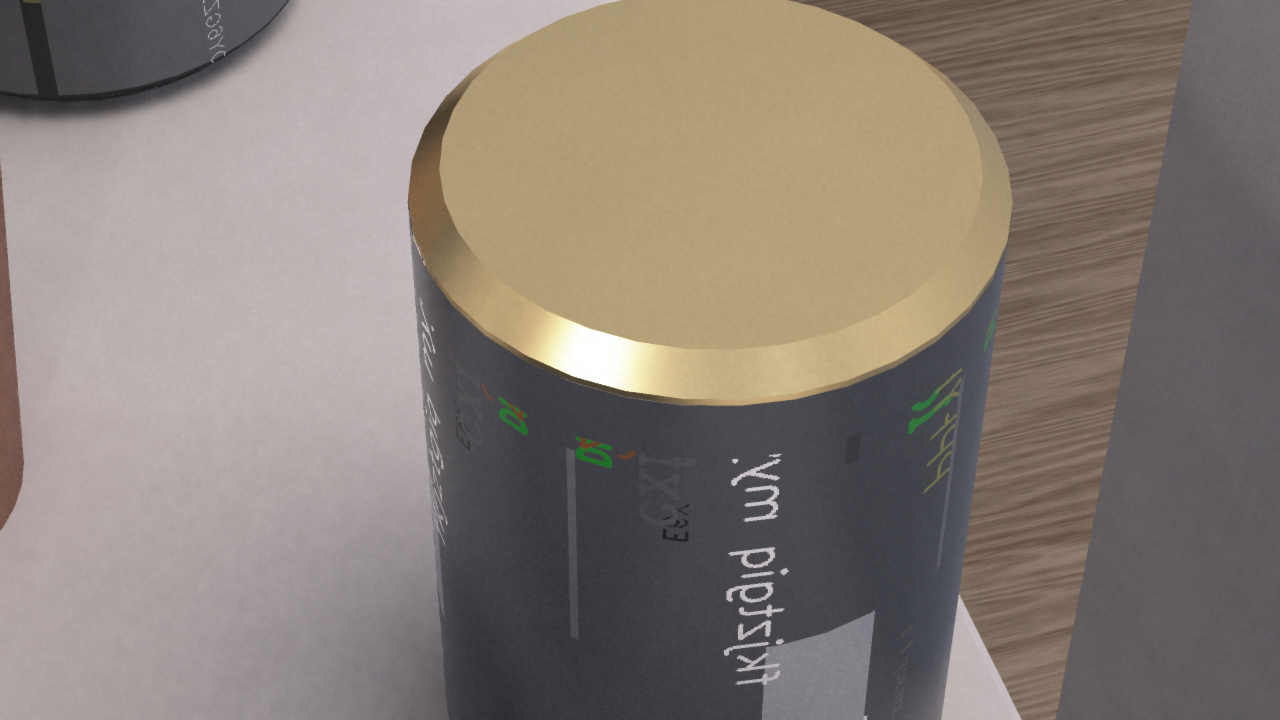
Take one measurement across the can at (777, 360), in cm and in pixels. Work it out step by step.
Actual size ≈ 7.1 cm
Edge pixels: (420, 360), (991, 360)
Size in pixels = 991 - 420 = 571 px
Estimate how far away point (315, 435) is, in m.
0.441
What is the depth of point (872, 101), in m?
0.331
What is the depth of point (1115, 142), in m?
1.916
